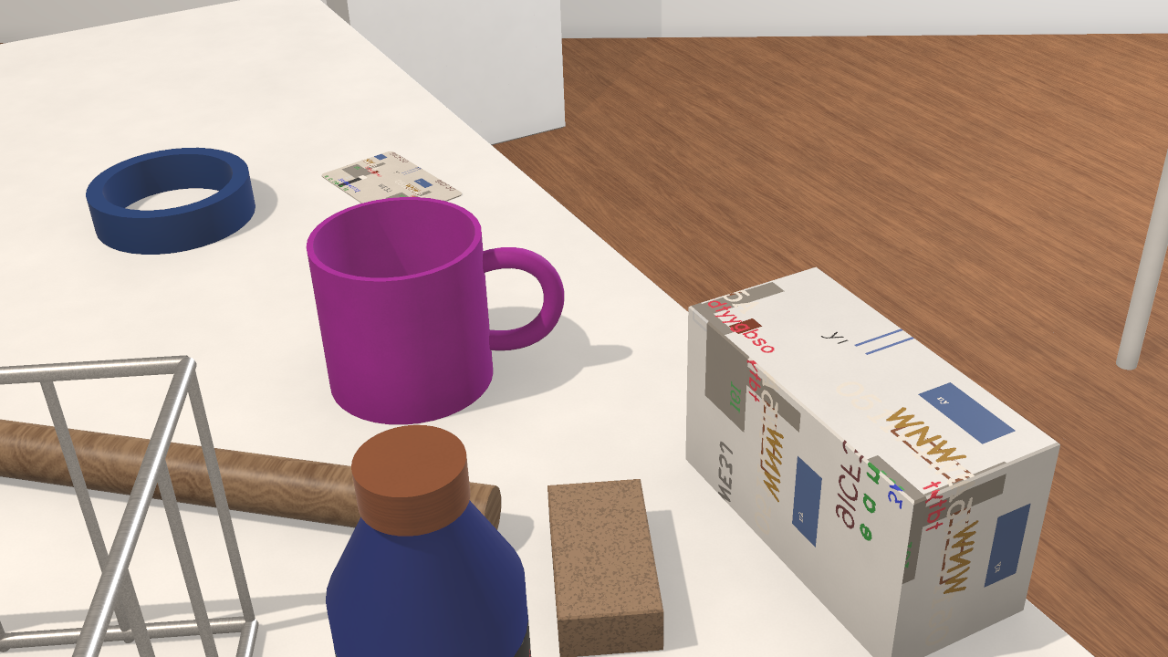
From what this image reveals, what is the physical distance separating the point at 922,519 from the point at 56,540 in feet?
1.153

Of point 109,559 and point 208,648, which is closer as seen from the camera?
point 109,559

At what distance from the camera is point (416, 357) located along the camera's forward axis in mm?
566

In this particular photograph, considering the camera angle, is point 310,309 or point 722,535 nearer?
point 722,535

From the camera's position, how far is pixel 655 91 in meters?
2.675

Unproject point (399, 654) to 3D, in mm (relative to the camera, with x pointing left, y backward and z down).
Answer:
(48, -329, 85)

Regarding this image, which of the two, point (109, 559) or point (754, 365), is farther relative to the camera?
point (754, 365)

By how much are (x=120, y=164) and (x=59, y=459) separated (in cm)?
29.4

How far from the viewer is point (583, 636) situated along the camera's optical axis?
0.457 meters

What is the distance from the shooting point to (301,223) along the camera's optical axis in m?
0.757

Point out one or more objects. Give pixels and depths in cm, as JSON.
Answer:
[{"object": "box", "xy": [604, 569], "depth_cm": 47.1}, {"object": "card", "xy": [389, 180], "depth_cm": 80.1}]

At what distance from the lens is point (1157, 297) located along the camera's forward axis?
1.929m

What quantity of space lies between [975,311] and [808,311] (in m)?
1.494

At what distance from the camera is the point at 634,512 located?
19.59 inches

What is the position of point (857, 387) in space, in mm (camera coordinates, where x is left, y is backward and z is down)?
(-101, -462, 22)

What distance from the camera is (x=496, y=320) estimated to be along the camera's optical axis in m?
0.659

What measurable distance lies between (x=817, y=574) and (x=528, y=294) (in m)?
0.260

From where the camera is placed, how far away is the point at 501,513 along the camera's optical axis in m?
0.531
